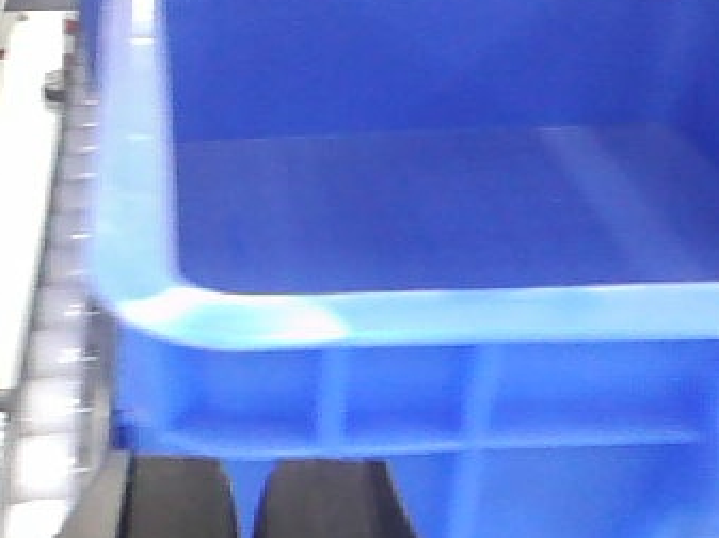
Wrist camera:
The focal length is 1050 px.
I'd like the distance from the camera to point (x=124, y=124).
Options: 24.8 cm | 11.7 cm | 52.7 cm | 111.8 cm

24.8 cm

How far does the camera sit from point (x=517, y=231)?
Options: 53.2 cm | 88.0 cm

53.2 cm

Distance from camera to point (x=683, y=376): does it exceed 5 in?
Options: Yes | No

Yes

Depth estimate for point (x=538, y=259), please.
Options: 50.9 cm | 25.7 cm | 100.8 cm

50.9 cm

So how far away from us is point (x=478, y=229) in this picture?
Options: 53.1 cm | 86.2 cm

53.1 cm

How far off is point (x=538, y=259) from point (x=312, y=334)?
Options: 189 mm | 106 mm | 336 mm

336 mm

